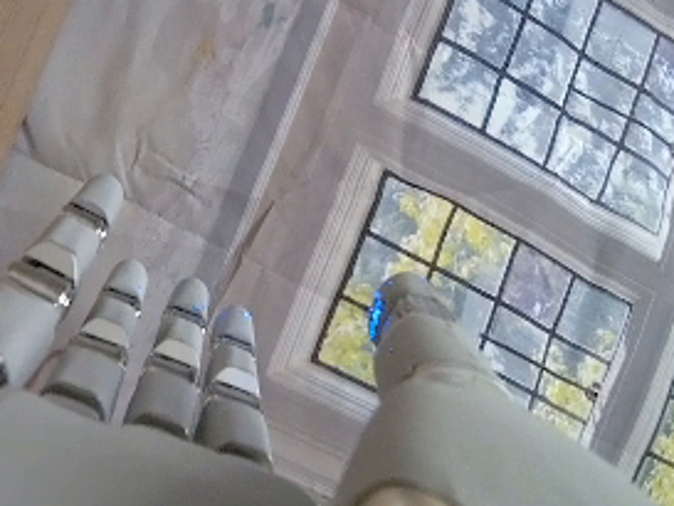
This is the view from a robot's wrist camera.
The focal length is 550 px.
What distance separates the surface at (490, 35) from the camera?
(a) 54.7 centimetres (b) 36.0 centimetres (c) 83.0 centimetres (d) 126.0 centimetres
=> a
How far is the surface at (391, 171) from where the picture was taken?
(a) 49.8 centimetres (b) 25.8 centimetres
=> a
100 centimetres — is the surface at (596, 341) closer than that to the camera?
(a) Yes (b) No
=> a
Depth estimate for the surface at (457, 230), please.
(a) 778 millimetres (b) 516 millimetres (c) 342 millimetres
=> b
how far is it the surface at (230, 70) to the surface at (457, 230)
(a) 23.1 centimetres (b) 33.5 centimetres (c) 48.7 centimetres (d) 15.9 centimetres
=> a
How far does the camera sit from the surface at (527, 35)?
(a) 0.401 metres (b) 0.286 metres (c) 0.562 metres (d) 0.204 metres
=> c
